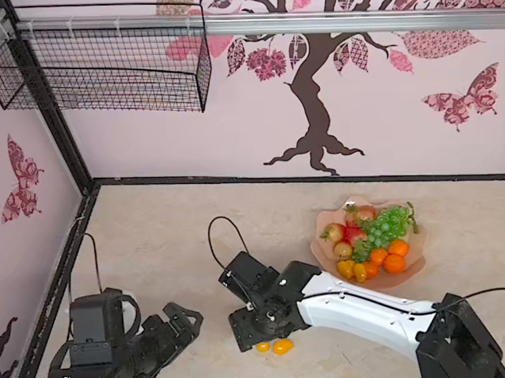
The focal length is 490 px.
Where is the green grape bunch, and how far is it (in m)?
(390, 224), 1.044 m
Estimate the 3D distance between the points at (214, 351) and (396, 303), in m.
0.481
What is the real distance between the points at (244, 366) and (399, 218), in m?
0.440
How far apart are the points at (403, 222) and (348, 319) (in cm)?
46.9
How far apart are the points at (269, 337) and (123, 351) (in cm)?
25.2
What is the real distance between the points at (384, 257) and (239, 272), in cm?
41.6
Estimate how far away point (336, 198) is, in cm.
120.5
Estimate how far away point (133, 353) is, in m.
0.660
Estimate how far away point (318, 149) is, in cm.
122.4
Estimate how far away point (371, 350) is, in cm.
94.8
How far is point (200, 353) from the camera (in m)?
0.947
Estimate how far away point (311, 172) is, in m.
1.254
